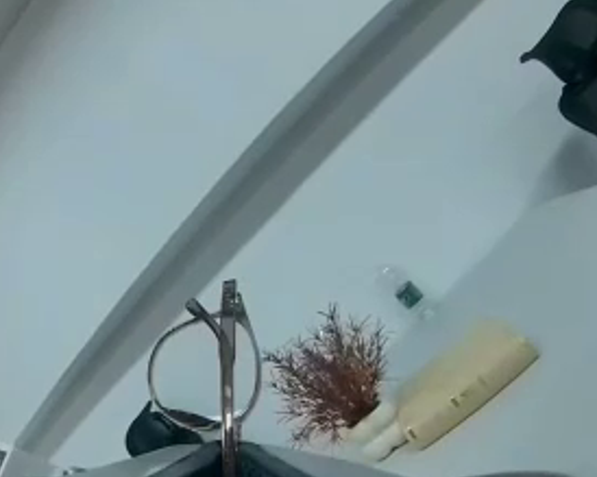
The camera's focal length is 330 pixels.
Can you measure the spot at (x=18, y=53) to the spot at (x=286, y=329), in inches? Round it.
70
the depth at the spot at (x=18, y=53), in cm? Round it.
117
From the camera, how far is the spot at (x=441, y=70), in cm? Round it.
104
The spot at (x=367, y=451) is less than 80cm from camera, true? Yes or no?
Yes.
